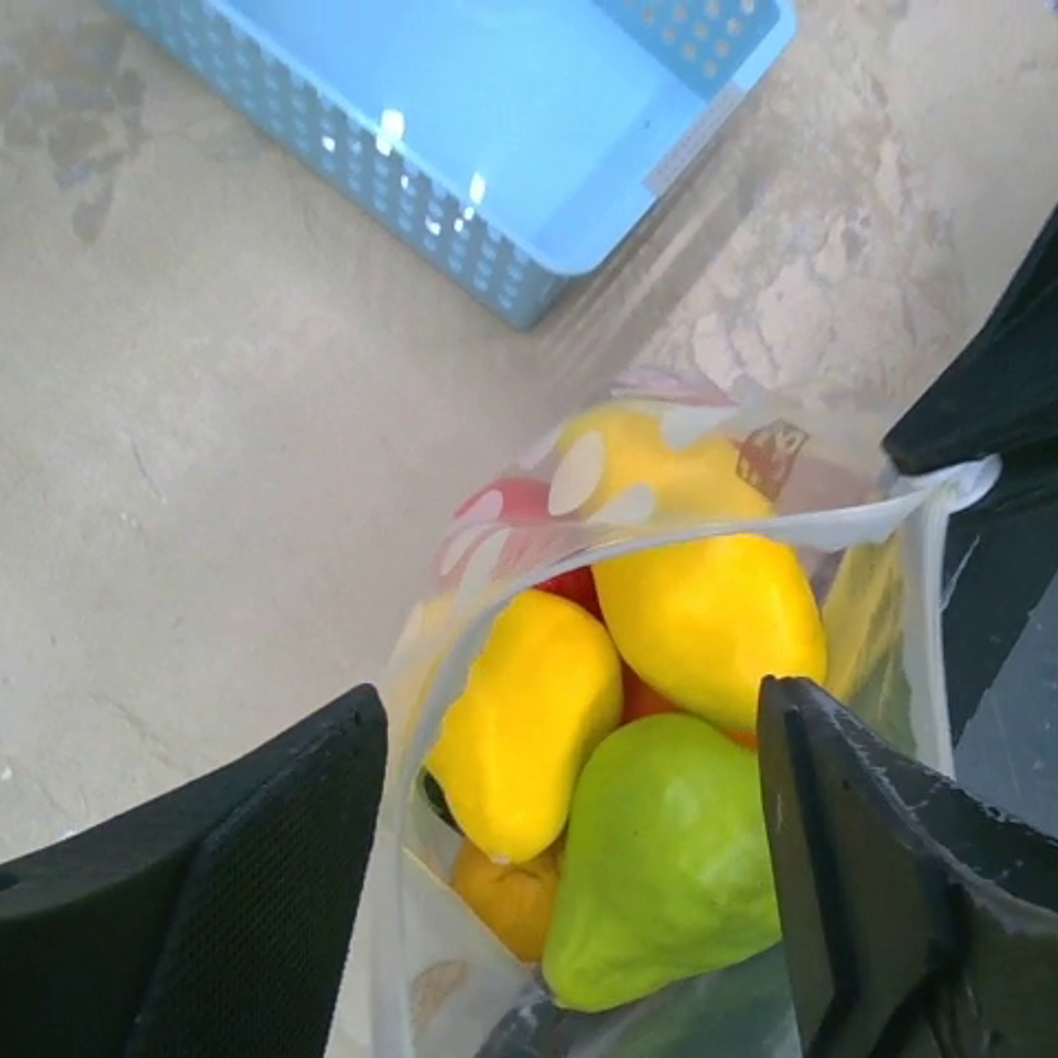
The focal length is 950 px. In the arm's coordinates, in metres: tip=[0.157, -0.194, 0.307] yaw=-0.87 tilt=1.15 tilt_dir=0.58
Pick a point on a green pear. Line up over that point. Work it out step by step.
Green pear: at (671, 847)
Spot straight below the gripper: (477, 749)
Gap right in the image ≈ 0.045 m
Gap up in the image ≈ -0.026 m
Image right, in the arm's axes = (cos(yaw), sin(yaw)) = (cos(-0.87), sin(-0.87)) = (0.645, -0.764)
Image up, in the arm's axes = (-sin(yaw), cos(yaw)) = (0.764, 0.645)
Move = gap right × image right + gap up × image up = 0.045 × (0.645, -0.764) + (-0.026) × (0.764, 0.645) = (0.009, -0.051) m
Goal = tip + move = (0.157, -0.194) + (0.009, -0.051) = (0.166, -0.245) m
Distance to move = √(0.009² + (-0.051)²) = 0.052 m
Lined up before moving (within 0.02 m)? 0.052 ≥ 0.02, so no
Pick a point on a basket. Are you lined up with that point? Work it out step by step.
Basket: at (505, 113)
Spot straight below the gripper: (477, 749)
Gap right in the image ≈ 0.016 m
Gap up in the image ≈ 0.342 m
Image right, in the arm's axes = (cos(yaw), sin(yaw)) = (cos(-0.87), sin(-0.87)) = (0.645, -0.764)
Image up, in the arm's axes = (-sin(yaw), cos(yaw)) = (0.764, 0.645)
Move = gap right × image right + gap up × image up = 0.016 × (0.645, -0.764) + 0.342 × (0.764, 0.645) = (0.272, 0.208) m
Goal = tip + move = (0.157, -0.194) + (0.272, 0.208) = (0.429, 0.014) m
Distance to move = √(0.272² + 0.208²) = 0.342 m
Lined up (within 0.02 m)? 0.342 ≥ 0.02, so no
